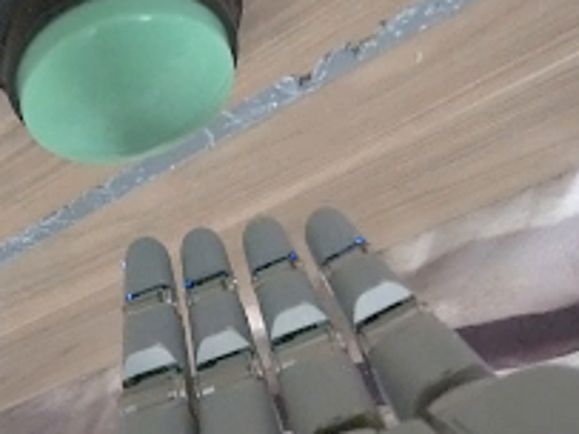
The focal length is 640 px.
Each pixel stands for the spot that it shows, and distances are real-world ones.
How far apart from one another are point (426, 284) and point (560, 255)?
0.093 m

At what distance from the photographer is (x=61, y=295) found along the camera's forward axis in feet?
1.349

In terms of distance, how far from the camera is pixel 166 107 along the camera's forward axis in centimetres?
21.0

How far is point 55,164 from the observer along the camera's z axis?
283 mm

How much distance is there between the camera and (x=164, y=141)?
8.81 inches

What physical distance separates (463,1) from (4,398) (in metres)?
0.518

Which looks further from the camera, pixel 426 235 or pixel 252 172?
pixel 426 235

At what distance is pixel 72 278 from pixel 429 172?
235 mm

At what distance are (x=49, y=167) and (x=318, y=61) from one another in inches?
4.92

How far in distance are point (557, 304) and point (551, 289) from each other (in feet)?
0.034

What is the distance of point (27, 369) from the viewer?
0.524 meters

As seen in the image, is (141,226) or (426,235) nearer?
(141,226)

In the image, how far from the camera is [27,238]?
1.085ft

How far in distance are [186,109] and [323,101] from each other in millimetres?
113

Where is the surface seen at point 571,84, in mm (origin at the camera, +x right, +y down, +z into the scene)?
(149, -62, 387)

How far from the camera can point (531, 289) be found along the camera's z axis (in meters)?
0.493

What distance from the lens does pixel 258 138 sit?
0.323m

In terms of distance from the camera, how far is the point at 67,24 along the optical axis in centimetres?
17.8

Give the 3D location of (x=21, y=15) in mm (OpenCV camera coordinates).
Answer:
(-77, -52, 183)

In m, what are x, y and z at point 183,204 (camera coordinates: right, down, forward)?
(-0.060, -0.006, 0.356)
